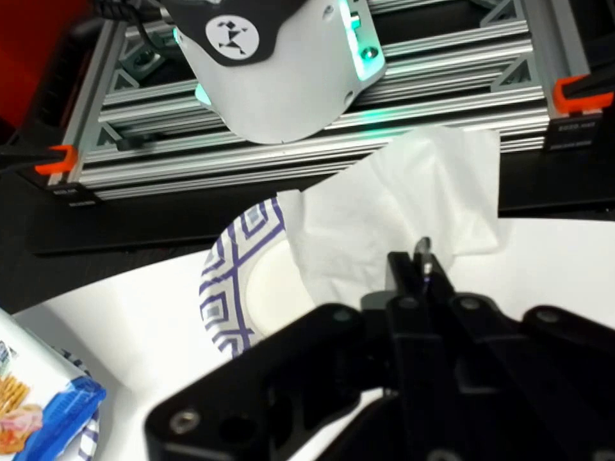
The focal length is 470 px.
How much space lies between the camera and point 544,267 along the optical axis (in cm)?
34.3

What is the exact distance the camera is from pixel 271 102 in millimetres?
380

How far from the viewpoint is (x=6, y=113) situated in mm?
1795

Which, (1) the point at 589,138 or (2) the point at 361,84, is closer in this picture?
(1) the point at 589,138

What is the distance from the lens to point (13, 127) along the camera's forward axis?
188.4 centimetres

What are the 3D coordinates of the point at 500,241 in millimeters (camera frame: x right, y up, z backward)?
(149, -9, -358)

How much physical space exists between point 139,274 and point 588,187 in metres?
0.392

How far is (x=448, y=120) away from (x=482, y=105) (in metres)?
0.030

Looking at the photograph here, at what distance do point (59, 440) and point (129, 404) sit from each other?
0.053 meters

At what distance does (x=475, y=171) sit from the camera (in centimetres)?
31.9

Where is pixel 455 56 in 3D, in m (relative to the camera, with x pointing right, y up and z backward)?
(0.130, 0.153, -0.408)

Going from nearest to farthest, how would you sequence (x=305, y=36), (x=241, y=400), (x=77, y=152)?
1. (x=241, y=400)
2. (x=305, y=36)
3. (x=77, y=152)

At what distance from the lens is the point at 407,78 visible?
0.424m

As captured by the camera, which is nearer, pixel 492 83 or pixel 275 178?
pixel 492 83

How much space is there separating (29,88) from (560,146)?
1.795 m

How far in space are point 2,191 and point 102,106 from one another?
5.138ft

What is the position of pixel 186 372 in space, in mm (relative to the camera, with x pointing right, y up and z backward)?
(-99, -116, -388)

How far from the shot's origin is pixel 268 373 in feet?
0.321

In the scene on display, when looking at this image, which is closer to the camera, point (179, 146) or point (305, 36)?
point (305, 36)

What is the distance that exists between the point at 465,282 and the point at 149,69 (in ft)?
1.444

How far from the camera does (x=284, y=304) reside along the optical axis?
15.21 inches

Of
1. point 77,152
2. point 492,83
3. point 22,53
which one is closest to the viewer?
point 492,83

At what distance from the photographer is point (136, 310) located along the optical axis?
0.429 metres
